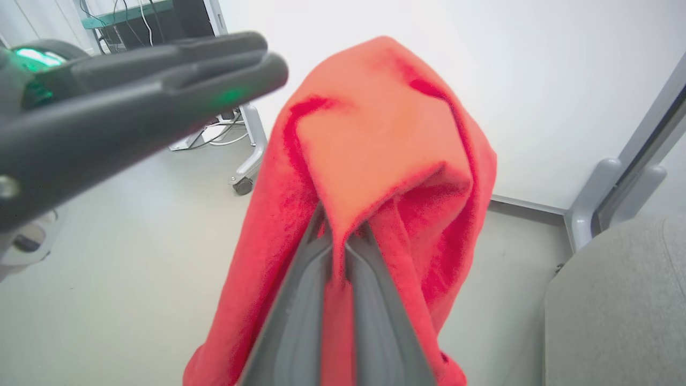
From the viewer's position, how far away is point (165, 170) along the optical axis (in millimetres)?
1046

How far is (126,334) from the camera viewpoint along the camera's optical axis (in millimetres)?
566

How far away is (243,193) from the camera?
34.80 inches

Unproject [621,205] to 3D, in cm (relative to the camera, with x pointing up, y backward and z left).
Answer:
(-3.0, -55.2, -62.7)

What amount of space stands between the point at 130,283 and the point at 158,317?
0.156 metres

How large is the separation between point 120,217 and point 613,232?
4.040ft

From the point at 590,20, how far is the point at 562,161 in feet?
0.917

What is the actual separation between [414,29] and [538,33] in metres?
0.221

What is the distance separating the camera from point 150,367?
0.512m

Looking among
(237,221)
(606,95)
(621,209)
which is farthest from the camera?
(237,221)

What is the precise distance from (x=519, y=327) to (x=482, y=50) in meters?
0.558

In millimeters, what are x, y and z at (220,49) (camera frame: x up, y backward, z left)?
(51, -93, 44)

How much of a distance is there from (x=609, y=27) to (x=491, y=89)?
196mm

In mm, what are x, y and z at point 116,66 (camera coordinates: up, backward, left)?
(42, -83, 74)

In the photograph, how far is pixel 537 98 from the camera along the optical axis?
506mm

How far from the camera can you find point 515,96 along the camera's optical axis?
0.520 m

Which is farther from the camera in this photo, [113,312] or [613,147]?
[113,312]

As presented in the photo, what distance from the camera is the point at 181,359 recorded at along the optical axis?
20.33 inches

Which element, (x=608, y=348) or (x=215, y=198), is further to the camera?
(x=215, y=198)

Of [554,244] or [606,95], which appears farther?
[554,244]

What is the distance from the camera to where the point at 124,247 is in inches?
29.76

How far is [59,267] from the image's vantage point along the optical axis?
0.719 meters

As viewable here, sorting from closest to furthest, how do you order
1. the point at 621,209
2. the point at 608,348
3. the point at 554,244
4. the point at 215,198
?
the point at 608,348
the point at 621,209
the point at 554,244
the point at 215,198
